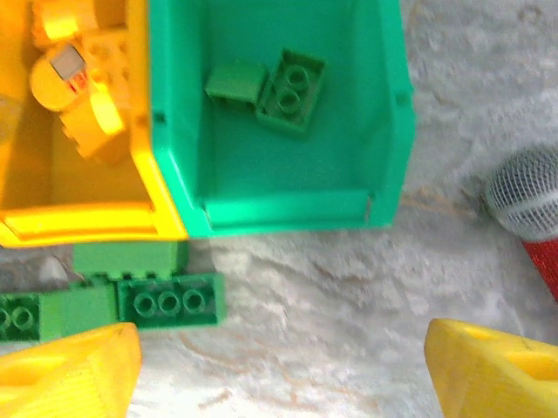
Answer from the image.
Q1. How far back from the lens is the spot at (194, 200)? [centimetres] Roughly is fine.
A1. about 18 cm

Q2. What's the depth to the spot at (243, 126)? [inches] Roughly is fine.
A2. about 9 in

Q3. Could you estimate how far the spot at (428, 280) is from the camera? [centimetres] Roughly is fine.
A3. about 22 cm

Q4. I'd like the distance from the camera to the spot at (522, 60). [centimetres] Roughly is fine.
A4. about 22 cm

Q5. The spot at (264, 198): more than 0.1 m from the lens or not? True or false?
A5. true

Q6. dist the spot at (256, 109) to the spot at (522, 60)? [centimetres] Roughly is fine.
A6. about 18 cm

